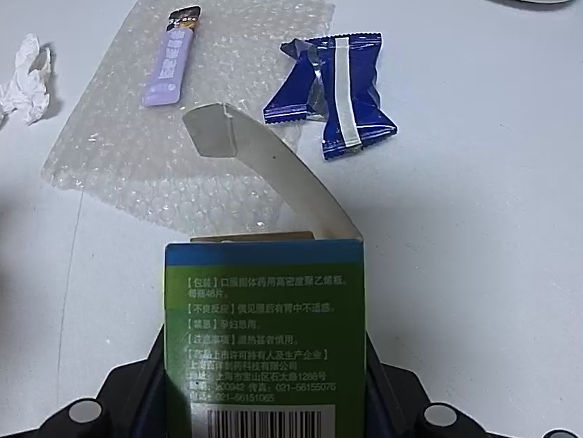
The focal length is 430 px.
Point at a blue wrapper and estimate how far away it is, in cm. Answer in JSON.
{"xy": [344, 63], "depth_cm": 25.6}
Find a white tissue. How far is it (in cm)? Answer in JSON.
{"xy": [26, 94], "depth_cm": 30.9}
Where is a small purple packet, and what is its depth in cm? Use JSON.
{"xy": [166, 81], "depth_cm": 29.0}
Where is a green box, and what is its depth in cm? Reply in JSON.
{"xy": [262, 321], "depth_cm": 9.3}
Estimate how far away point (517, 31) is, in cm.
28.8
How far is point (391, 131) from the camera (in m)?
0.233
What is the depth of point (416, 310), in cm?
21.5
